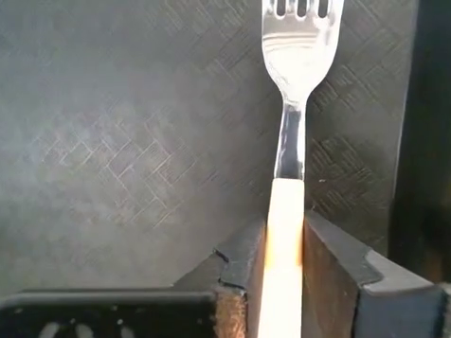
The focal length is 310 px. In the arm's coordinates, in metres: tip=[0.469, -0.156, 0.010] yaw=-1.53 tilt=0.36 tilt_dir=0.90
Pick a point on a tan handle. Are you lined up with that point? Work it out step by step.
Tan handle: at (282, 275)
Going straight down, the gripper lands at: (285, 223)
Gap right in the image ≈ 0.001 m
Gap up in the image ≈ -0.013 m
Image right, in the arm's axes = (cos(yaw), sin(yaw)) = (cos(-1.53), sin(-1.53)) = (0.041, -0.999)
Image up, in the arm's axes = (-sin(yaw), cos(yaw)) = (0.999, 0.041)
Move = gap right * image right + gap up * image up = 0.001 * (0.041, -0.999) + (-0.013) * (0.999, 0.041) = (-0.013, -0.002) m
New position = tip + move = (0.469, -0.156) + (-0.013, -0.002) = (0.456, -0.158) m
Distance to move = sqrt((-0.013)^2 + (-0.002)^2) = 0.013 m
Lined up (within 0.02 m)? 0.013 < 0.02, so yes
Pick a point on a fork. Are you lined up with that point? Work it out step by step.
Fork: at (299, 37)
Going straight down, the gripper lands at: (285, 223)
Gap right in the image ≈ 0.004 m
Gap up in the image ≈ 0.063 m
Image right, in the arm's axes = (cos(yaw), sin(yaw)) = (cos(-1.53), sin(-1.53)) = (0.041, -0.999)
Image up, in the arm's axes = (-sin(yaw), cos(yaw)) = (0.999, 0.041)
Move = gap right * image right + gap up * image up = 0.004 * (0.041, -0.999) + 0.063 * (0.999, 0.041) = (0.063, -0.001) m
New position = tip + move = (0.469, -0.156) + (0.063, -0.001) = (0.532, -0.157) m
Distance to move = sqrt(0.063^2 + (-0.001)^2) = 0.063 m
Lined up (within 0.02 m)? 0.063 >= 0.02, so no
